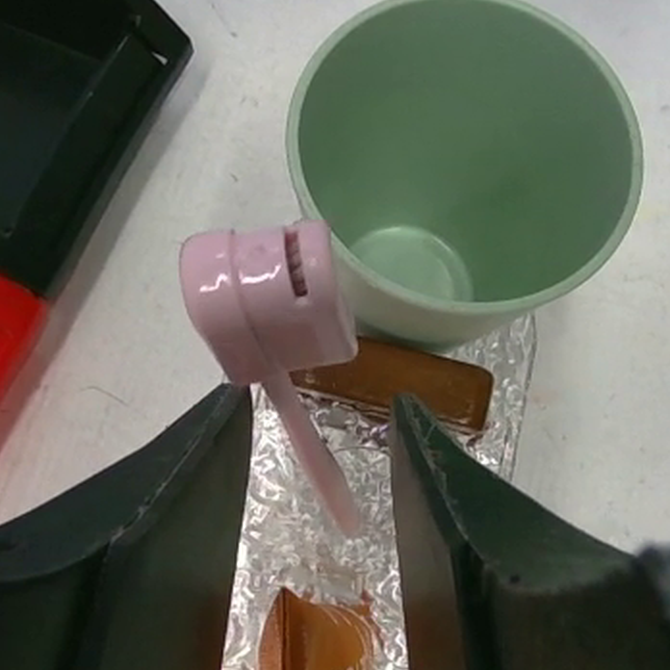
With 60 mm more along my pointing direction, would I still be short of the pale green cup? Write 1 for yes and 0 for no. -> 1
Operator question: is the pale green cup to the gripper's left in this view? Write 1 for yes and 0 for no. -> 0
